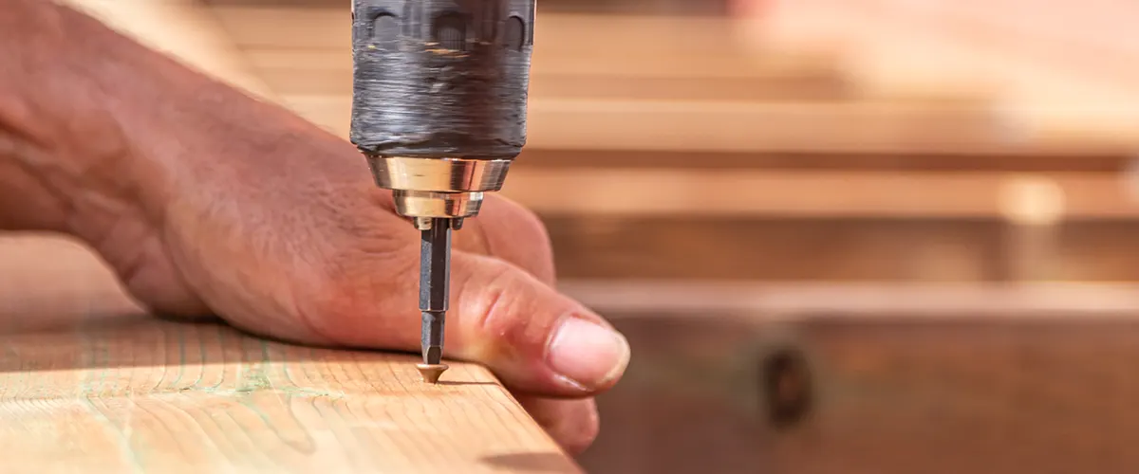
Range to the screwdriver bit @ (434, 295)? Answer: About 43.8 cm
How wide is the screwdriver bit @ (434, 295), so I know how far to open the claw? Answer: About 0.6 cm
